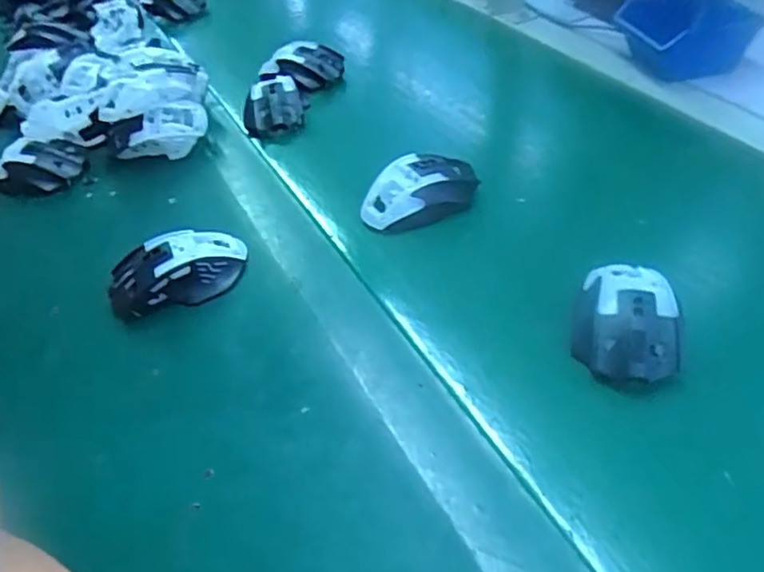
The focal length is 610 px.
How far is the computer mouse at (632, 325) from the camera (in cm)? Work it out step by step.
Edges: (625, 263), (625, 388)
Real size ≈ 9.1 cm
Size in the image = 388 - 263 = 125 px
Depth = focal length · real size / size in the image = 610 · 9.1 / 125 = 44.4 cm
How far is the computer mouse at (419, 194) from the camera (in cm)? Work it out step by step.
Edges: (359, 216), (473, 169)
Real size ≈ 11.6 cm
Size in the image = √((473 - 359)² + (216 - 169)²) = 123 px
Depth = focal length · real size / size in the image = 610 · 11.6 / 123 = 57.5 cm
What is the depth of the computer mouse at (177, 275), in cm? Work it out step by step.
Edges: (107, 289), (248, 254)
Real size ≈ 12.4 cm
Size in the image = √((248 - 107)² + (289 - 254)²) = 145 px
Depth = focal length · real size / size in the image = 610 · 12.4 / 145 = 52.2 cm
